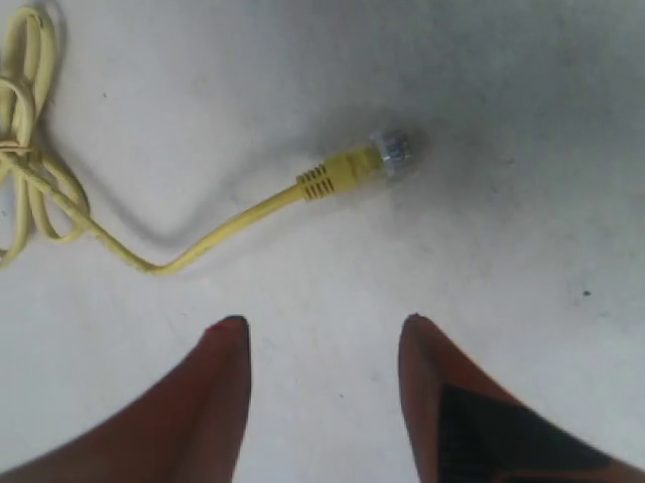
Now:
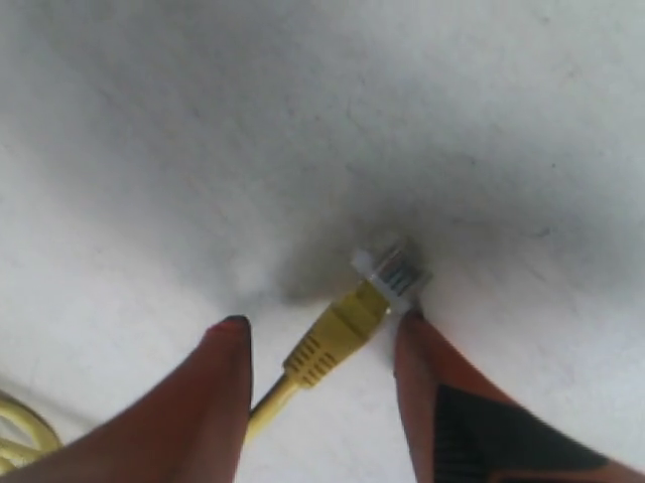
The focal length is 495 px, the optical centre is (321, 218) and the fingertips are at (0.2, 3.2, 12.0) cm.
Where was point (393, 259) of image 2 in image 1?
[396, 138]
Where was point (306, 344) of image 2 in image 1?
[317, 169]
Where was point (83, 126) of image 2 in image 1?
out of view
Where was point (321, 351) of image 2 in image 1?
[325, 176]
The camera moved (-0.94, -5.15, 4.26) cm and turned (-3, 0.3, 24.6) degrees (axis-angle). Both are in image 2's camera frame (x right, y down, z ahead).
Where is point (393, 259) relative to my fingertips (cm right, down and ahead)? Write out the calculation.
In image 1: (396, 138)
Lens distortion: small
Without the rotation = (396, 138) rotated by (3, -0.3, -24.6) degrees = (348, 88)
Disparity in y = 88 - 259 = -171 px
Pixels from centre = 88 - 218 = -130 px
Depth = (focal length × move down - pixels from centre × move ahead) / disparity = (495 × (-5.15) - (-130) × 4.26) / (-171) = (-2549.25 - (-553.8)) / (-171) = -1995.45 / (-171) = 11.7 cm
Right of the camera = (x - centre x) × depth / focal length = (393 - 321) × 11.7 / 495 = 1.7 cm
Down from the camera = (y - centre y) × depth / focal length = (259 - 218) × 11.7 / 495 = 1.0 cm
Offset = (right, down, depth) - fingertips = (1.7, 1.0, 11.7) - (0.2, 3.2, 12.0) = (1.5, -2.2, -0.3) cm
Between the fingers? no
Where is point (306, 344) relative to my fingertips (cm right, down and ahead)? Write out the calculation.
In image 1: (317, 169)
Lens distortion: small
Without the rotation = (317, 169) rotated by (3, -0.3, -24.6) degrees = (289, 150)
Disparity in y = 150 - 344 = -194 px
Pixels from centre = 150 - 218 = -68 px
Depth = (focal length × move down - pixels from centre × move ahead) / disparity = (495 × (-5.15) - (-68) × 4.26) / (-194) = (-2549.25 - (-289.68)) / (-194) = -2259.57 / (-194) = 11.6 cm
Right of the camera = (x - centre x) × depth / focal length = (306 - 321) × 11.6 / 495 = -0.4 cm
Down from the camera = (y - centre y) × depth / focal length = (344 - 218) × 11.6 / 495 = 3.0 cm
Offset = (right, down, depth) - fingertips = (-0.4, 3.0, 11.6) - (0.2, 3.2, 12.0) = (-0.6, -0.2, -0.4) cm
Between the fingers? yes
